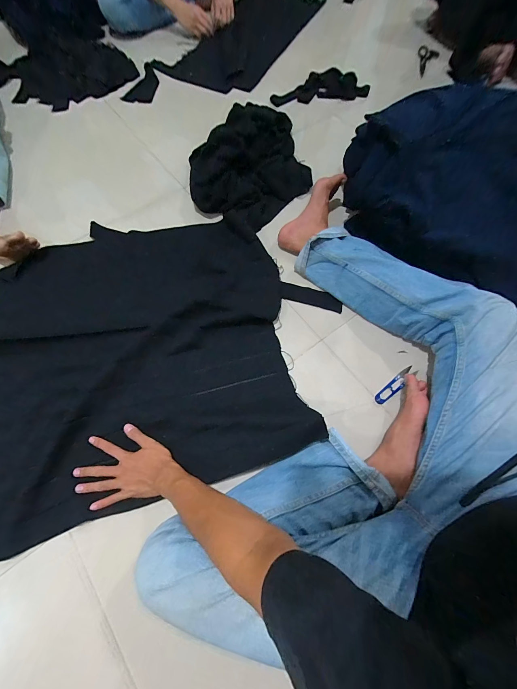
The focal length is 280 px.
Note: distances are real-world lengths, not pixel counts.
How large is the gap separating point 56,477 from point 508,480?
29.33 inches

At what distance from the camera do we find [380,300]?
605mm

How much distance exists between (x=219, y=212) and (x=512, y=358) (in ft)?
2.36

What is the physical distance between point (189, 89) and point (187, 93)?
0.050 ft

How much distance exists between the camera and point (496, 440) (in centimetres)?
44.1

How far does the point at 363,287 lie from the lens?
2.046ft

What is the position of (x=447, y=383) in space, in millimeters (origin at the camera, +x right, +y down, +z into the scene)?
(338, 69, 511)

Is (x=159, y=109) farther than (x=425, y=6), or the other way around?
(x=425, y=6)

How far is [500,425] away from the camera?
44.7cm

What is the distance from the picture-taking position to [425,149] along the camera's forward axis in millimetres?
635

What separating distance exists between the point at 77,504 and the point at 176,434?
202mm

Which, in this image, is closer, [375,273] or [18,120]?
[375,273]

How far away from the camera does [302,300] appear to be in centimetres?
67.6

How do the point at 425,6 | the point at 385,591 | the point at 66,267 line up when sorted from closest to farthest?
the point at 385,591, the point at 66,267, the point at 425,6

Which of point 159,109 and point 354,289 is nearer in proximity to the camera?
point 354,289

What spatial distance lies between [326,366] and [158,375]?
357 millimetres

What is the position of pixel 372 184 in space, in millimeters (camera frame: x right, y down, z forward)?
(298, -416, 743)

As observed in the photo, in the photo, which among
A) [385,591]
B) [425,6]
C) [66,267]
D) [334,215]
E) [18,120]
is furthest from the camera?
[425,6]

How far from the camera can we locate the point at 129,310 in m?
0.65

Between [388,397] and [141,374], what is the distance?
0.52 m

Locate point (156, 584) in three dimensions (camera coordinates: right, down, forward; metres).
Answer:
(-0.134, 0.315, 0.374)

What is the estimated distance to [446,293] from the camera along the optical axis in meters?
0.56

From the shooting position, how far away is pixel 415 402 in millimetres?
534
